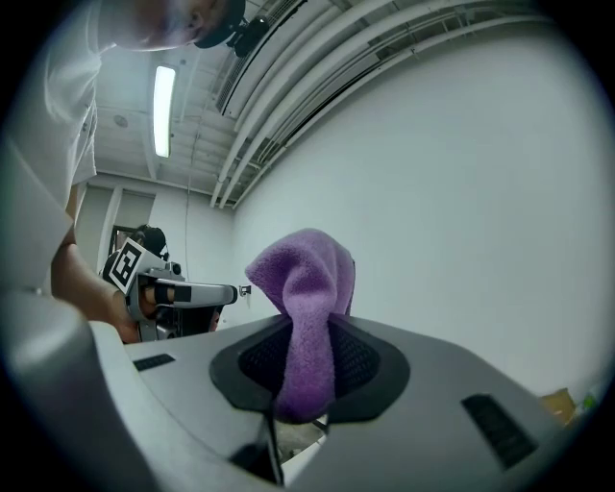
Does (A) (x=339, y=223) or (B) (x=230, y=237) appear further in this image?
(B) (x=230, y=237)

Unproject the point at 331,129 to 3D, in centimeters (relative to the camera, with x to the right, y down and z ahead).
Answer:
(17.2, -88.7, 94.2)

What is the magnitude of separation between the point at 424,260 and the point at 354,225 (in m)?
0.37

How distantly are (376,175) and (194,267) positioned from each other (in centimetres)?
273.3

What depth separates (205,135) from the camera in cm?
127.6

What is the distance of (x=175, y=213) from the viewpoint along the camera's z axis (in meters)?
1.96

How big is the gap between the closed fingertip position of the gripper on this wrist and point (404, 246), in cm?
59.0

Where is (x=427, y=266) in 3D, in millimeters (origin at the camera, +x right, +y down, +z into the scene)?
(451, 86, 461)

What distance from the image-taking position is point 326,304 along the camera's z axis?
9.7 centimetres

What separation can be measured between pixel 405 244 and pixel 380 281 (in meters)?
0.19

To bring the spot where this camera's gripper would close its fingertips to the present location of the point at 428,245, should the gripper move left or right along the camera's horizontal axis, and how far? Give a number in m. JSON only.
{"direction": "right", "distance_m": 0.466}

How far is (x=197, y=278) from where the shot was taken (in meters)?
2.04

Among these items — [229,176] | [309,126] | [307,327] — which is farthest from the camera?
[229,176]

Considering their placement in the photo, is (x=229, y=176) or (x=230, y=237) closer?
(x=229, y=176)

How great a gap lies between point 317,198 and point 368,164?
0.39 meters

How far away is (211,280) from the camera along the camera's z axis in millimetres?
2165

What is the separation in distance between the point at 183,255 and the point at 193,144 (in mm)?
1695

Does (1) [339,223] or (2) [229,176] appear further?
(2) [229,176]

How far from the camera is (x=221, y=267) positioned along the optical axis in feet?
7.55

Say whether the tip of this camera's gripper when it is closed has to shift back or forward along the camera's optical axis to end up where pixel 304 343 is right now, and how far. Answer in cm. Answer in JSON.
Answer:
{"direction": "back", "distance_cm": 2.2}

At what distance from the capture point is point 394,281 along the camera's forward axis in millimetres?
551

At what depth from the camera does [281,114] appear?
0.94 m

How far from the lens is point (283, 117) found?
41.40 inches

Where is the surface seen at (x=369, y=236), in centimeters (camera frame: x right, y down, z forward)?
(29.0, -3.5, 66.3)

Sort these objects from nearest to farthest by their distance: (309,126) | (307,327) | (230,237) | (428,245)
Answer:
1. (307,327)
2. (428,245)
3. (309,126)
4. (230,237)

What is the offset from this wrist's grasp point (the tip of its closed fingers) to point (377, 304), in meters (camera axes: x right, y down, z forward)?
(0.313, 0.215, 0.482)

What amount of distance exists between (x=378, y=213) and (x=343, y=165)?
40.2 centimetres
